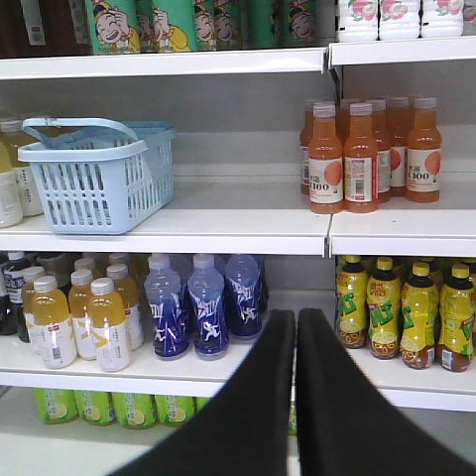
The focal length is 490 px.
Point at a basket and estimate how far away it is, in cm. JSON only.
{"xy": [104, 176], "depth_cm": 80.4}
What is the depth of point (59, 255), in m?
1.094
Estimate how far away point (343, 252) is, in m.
0.813
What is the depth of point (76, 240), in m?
0.865
